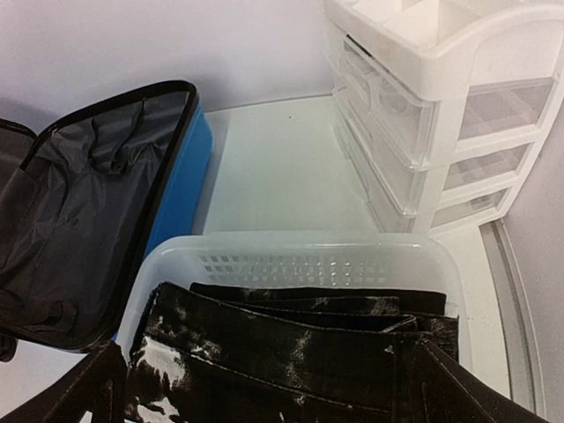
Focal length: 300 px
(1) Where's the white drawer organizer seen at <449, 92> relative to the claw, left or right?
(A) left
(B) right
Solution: B
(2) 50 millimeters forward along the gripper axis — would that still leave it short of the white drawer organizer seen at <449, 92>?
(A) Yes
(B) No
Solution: A
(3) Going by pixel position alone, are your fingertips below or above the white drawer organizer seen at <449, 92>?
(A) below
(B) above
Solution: A
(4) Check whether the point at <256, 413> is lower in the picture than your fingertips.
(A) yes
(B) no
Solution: A
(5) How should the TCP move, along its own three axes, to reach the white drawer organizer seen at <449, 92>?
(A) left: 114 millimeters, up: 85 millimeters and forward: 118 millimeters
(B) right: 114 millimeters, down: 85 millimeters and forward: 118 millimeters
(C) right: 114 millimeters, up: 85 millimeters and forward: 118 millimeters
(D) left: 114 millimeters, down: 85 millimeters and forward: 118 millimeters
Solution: C
